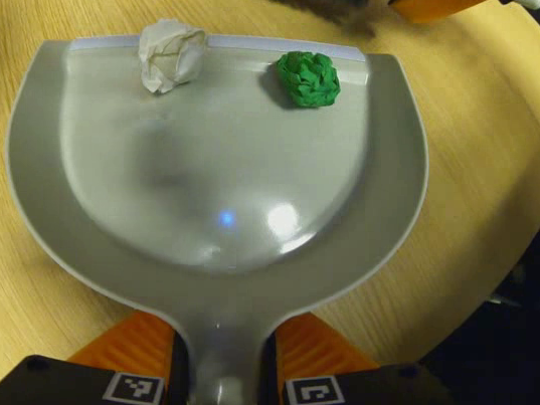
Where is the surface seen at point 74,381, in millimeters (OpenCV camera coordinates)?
(-48, 57, 62)

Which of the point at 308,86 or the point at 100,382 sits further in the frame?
the point at 308,86

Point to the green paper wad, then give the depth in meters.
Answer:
(309, 78), 0.146 meters

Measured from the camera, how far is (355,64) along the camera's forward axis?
16.6 centimetres

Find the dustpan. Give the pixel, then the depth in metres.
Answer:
[220, 200], 0.155 metres

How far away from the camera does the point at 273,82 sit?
0.163 meters

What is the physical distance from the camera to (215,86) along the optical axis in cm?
15.7

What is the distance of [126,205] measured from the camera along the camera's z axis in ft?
0.478

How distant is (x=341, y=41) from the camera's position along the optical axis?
0.196 meters

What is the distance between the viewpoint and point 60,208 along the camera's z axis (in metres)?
0.125

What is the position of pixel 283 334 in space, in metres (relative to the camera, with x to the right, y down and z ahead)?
(0.006, 0.054, 0.108)

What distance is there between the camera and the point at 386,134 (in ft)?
0.535

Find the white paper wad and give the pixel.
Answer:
(172, 54)

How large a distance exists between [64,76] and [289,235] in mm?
154

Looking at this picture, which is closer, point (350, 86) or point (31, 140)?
point (31, 140)

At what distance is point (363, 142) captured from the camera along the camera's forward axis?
0.557 ft

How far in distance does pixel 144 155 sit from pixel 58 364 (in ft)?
0.383

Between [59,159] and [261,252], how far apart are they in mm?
115

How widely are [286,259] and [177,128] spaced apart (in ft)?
0.300

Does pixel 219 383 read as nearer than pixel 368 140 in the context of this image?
Yes
